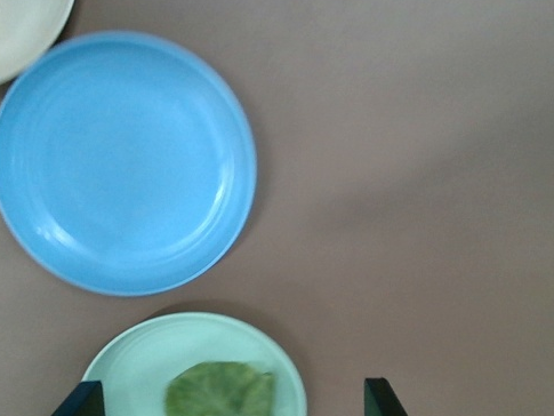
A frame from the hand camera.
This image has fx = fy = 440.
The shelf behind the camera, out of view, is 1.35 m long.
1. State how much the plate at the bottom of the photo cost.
Can't tell from the photo
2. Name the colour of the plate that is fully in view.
Blue
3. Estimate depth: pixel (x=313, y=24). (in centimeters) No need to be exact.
35
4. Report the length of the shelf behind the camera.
The shelf is 1.35 m long.
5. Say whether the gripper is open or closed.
Open
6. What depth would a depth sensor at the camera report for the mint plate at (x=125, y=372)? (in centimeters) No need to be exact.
38
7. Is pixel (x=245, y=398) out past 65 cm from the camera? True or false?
False
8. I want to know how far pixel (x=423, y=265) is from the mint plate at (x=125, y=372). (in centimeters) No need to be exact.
28
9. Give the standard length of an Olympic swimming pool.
50 metres
